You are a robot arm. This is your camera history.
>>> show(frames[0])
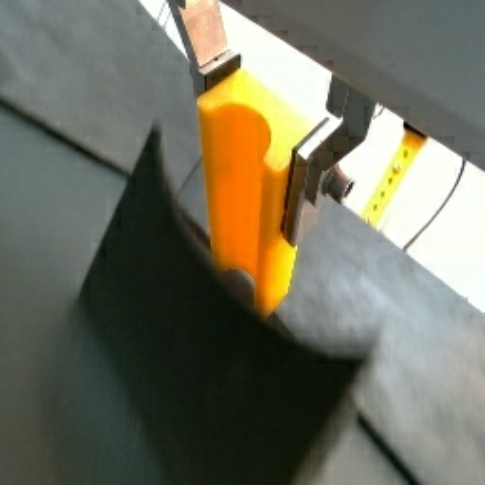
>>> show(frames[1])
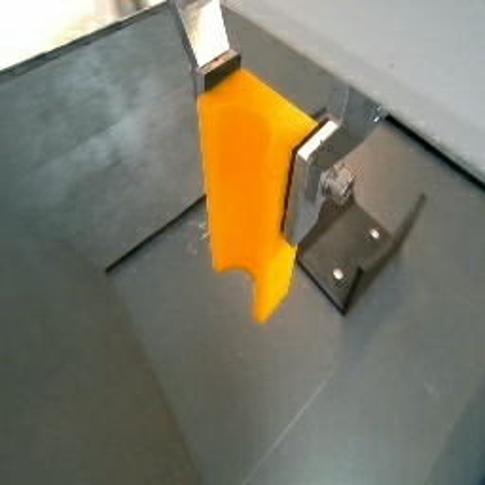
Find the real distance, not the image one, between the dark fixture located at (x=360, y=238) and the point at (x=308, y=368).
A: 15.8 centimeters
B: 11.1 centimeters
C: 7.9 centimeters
A
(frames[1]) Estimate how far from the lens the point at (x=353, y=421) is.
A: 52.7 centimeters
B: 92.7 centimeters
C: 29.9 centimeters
C
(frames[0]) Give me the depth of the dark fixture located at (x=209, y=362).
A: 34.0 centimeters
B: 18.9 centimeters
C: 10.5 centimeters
C
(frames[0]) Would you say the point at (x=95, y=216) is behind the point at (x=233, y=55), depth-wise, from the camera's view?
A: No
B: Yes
B
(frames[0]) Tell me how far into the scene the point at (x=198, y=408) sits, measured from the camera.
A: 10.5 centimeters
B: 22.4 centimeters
A
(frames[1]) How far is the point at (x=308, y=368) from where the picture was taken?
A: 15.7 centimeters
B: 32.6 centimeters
B
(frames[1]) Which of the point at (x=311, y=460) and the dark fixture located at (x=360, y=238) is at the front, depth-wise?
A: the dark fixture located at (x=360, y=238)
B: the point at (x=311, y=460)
B
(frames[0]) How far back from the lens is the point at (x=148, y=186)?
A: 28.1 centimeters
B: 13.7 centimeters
B
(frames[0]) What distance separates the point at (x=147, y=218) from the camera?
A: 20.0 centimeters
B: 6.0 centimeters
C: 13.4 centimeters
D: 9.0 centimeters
C
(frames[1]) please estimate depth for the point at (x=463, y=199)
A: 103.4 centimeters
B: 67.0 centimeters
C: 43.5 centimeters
C
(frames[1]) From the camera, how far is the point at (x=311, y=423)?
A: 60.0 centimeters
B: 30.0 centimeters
B
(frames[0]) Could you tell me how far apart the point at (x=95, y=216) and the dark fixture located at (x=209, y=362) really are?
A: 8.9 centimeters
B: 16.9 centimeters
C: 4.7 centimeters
B
